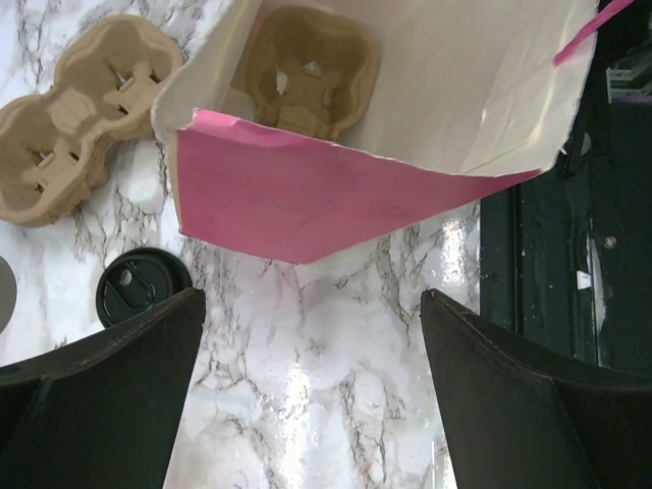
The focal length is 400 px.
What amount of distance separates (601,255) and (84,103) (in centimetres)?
48.1

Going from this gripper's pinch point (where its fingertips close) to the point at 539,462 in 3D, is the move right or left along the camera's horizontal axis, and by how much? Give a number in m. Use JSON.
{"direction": "right", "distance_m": 0.043}

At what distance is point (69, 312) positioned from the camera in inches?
14.75

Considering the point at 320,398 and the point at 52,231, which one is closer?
the point at 320,398

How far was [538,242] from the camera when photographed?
0.362 meters

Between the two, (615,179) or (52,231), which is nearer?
(615,179)

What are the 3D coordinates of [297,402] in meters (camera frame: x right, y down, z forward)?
(-0.027, 0.133, 0.345)

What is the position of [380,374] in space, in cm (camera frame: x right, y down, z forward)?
(4.5, 10.8, 34.5)

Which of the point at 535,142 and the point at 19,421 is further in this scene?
the point at 535,142

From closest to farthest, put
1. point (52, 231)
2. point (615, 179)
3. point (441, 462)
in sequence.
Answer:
1. point (441, 462)
2. point (615, 179)
3. point (52, 231)

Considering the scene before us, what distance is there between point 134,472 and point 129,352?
3.0cm

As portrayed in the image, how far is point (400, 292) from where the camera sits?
359 mm

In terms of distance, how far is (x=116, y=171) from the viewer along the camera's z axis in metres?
0.402

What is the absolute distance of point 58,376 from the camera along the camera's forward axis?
0.072 m

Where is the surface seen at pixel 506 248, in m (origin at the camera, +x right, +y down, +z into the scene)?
(0.163, -0.001, 0.363)

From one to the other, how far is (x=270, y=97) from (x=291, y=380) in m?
0.259

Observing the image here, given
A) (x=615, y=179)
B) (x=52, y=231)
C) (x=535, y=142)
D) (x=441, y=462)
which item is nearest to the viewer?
(x=535, y=142)

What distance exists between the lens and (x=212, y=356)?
0.358 meters

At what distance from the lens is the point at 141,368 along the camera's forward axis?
9.9 cm

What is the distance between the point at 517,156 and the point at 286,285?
24.8 centimetres

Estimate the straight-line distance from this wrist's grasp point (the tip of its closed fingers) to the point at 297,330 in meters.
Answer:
0.216

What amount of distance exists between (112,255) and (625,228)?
0.477m

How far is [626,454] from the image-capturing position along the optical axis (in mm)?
53

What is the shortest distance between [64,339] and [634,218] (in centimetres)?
53.5

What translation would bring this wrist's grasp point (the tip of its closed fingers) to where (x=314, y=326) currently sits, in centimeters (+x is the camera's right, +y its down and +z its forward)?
(-0.7, 5.0, 20.8)

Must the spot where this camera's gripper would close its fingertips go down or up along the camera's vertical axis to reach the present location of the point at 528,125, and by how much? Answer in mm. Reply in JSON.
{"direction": "up", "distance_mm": 69}

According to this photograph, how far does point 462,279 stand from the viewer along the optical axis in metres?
0.358
